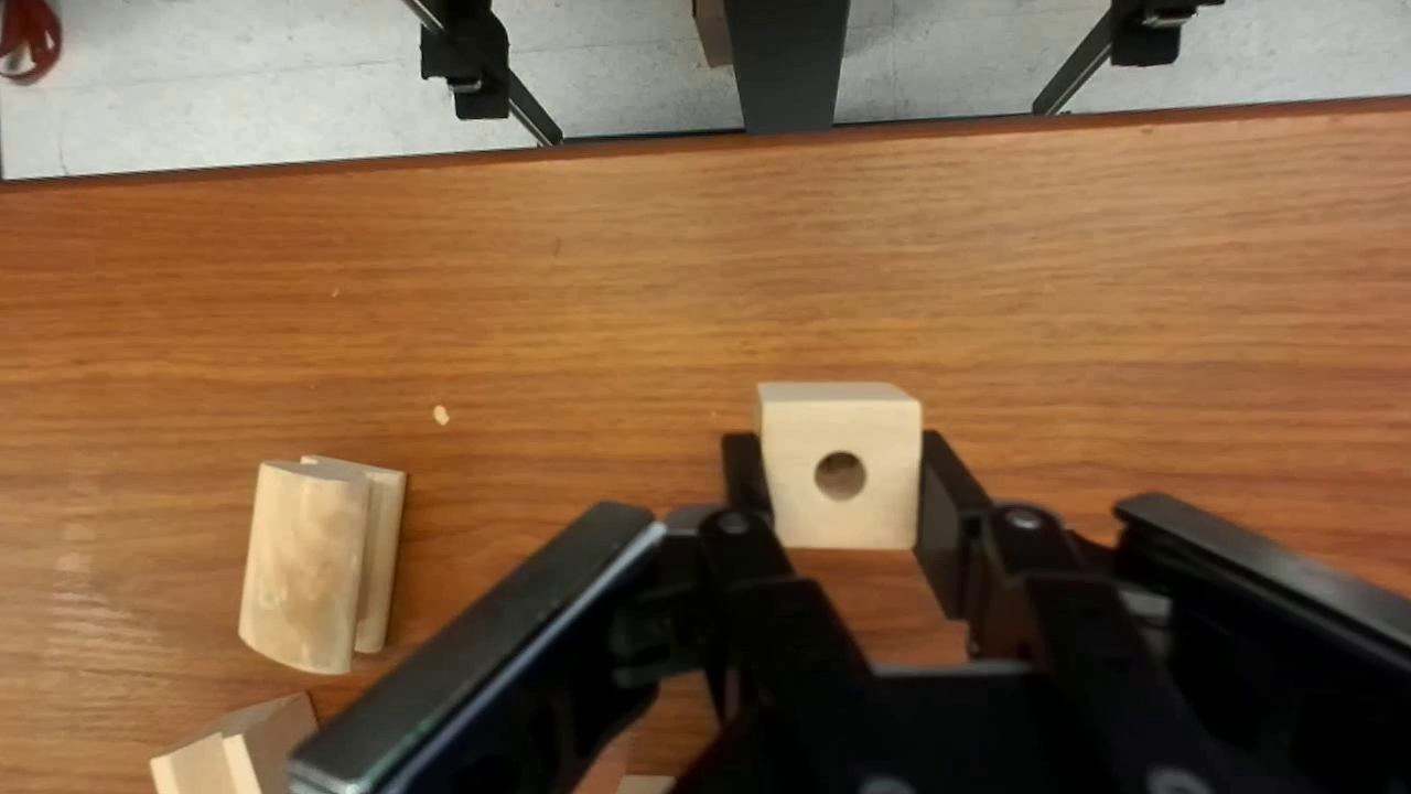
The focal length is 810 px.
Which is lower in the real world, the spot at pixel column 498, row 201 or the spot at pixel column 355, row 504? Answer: The spot at pixel column 498, row 201
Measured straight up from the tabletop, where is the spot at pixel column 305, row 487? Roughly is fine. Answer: 0.03 m
